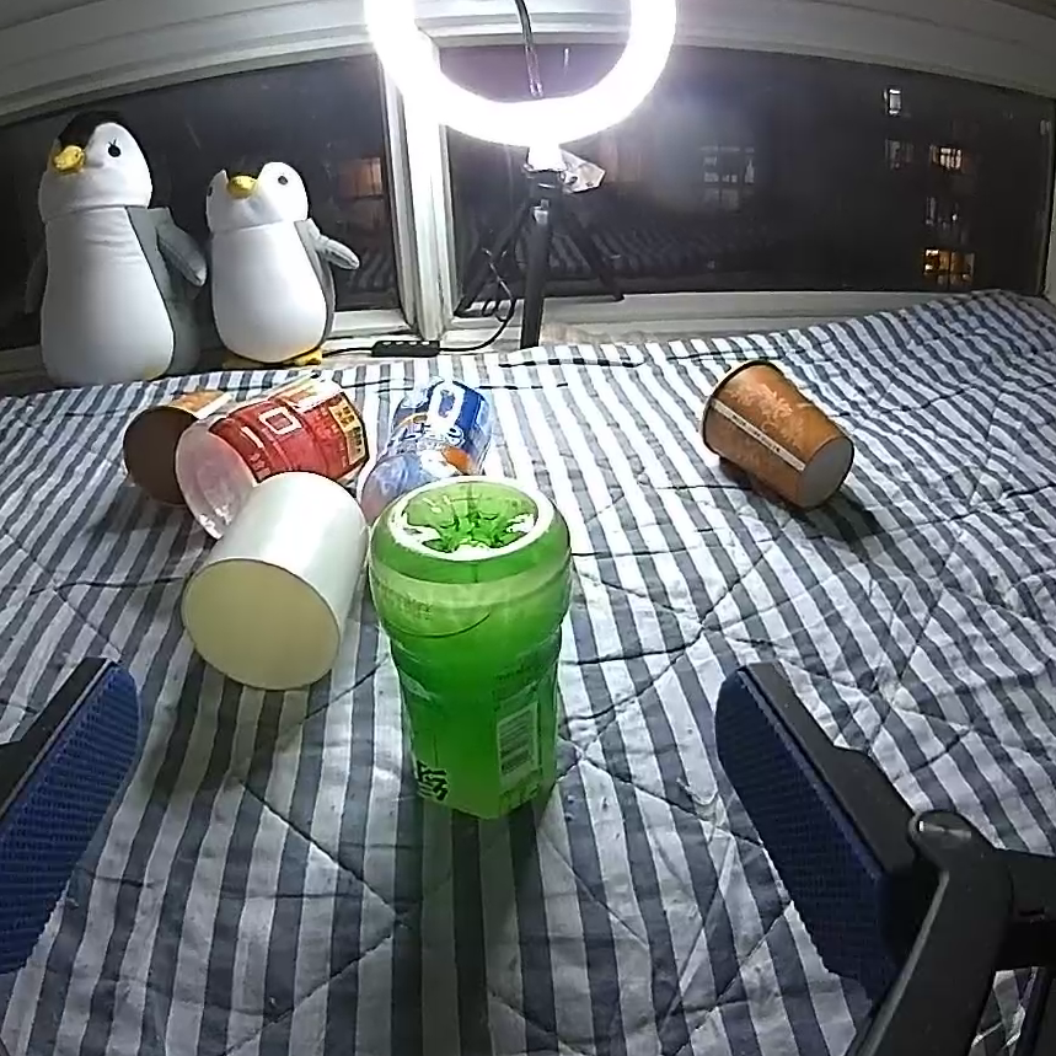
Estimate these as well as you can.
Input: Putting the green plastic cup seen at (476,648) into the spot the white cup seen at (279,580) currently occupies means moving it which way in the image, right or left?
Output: left
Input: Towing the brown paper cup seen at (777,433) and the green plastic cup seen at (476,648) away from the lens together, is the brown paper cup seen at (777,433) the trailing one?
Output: no
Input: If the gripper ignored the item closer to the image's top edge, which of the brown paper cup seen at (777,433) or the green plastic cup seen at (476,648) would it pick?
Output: the green plastic cup
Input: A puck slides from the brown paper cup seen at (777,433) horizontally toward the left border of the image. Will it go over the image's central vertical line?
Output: yes
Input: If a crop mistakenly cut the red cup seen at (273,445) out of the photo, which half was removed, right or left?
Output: left
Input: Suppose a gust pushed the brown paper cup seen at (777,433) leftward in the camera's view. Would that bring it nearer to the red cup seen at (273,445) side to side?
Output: yes
